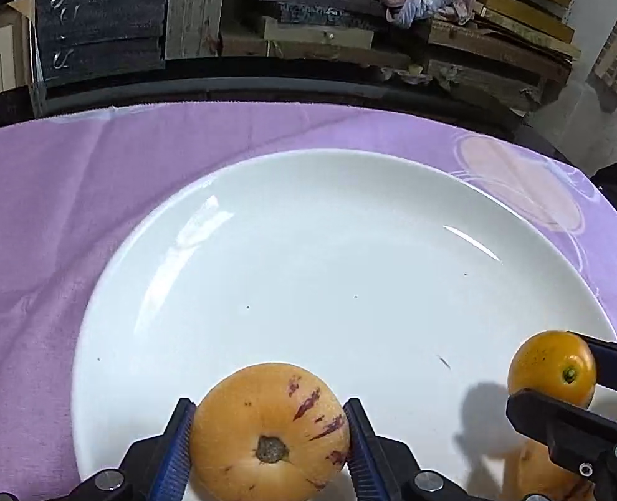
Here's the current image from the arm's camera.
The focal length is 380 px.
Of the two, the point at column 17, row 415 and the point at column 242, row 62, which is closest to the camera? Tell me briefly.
Closer: the point at column 17, row 415
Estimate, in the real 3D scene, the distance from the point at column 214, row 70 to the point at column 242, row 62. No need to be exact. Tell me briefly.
Close to 9cm.
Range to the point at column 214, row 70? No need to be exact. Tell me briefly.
108cm, roughly.
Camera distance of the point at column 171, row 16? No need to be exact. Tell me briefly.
93cm from the camera.
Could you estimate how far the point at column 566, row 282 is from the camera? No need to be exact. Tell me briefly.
It's 19cm away.
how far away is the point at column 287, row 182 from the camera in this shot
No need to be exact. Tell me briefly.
The camera is 20cm from the point at column 287, row 182.
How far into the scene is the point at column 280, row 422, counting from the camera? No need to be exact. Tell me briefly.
I'd estimate 9cm.
